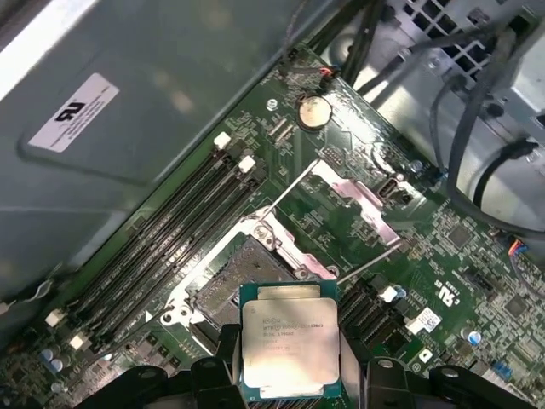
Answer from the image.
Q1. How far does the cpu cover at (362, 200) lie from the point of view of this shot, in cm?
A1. ~21.7 cm

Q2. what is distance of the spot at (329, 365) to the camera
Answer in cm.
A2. ~15.0 cm

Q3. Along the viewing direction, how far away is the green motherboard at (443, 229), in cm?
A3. ~21.7 cm

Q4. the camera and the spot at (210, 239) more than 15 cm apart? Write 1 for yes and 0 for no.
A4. 1

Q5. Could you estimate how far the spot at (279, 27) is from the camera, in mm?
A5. ~185 mm

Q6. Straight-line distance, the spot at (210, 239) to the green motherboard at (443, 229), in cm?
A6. ~15.0 cm

